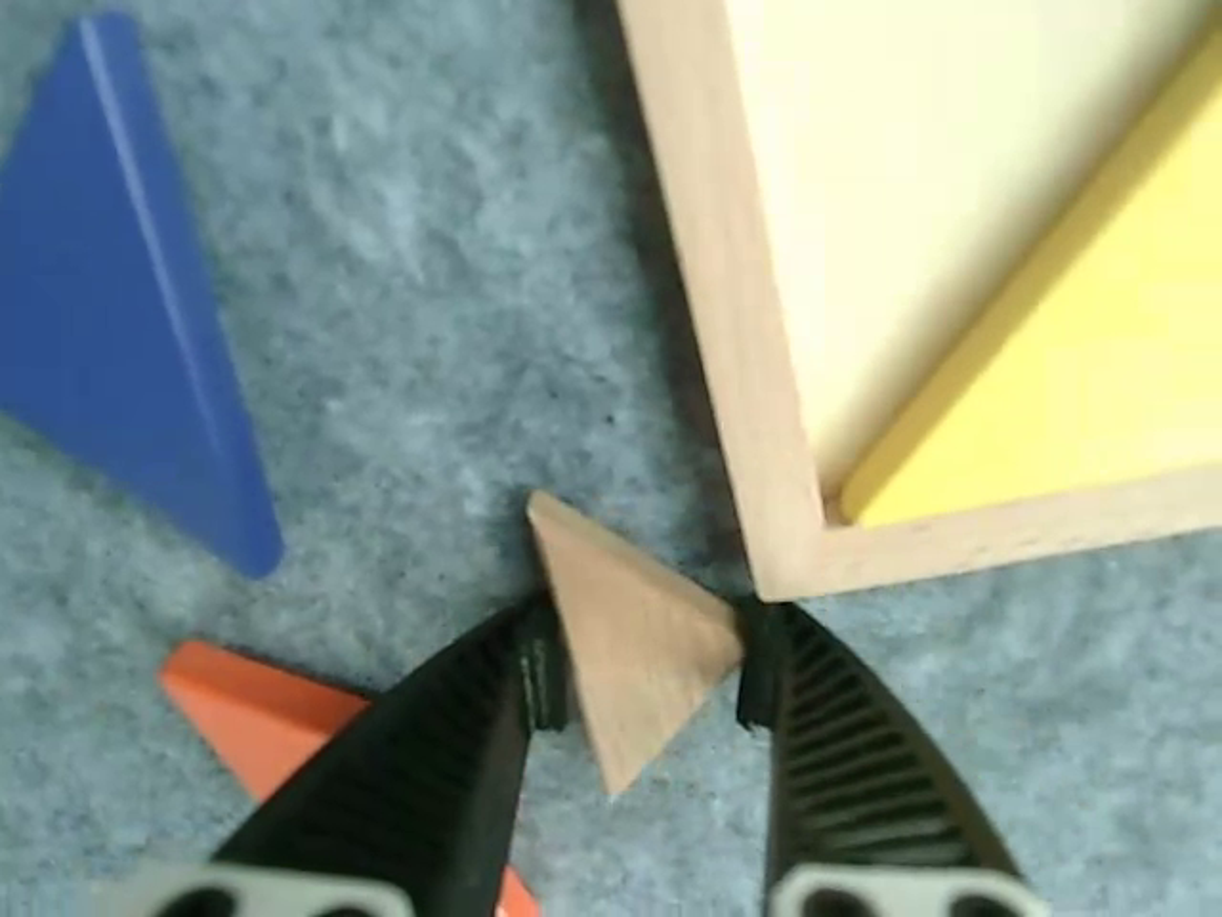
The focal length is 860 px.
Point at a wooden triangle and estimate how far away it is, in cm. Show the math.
Pixel: (631, 642)
Edge pixels: (568, 645), (725, 603)
Size in pixels = √((725 − 568)² + (645 − 603)²) = 163 px
True size ≈ 2.1 cm
Distance from the camera = focal length × true size ÷ size in pixels = 860 × 2.1 ÷ 163 = 11.1 cm
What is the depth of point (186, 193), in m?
0.096
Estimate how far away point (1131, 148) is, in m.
0.087
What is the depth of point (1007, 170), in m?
0.090
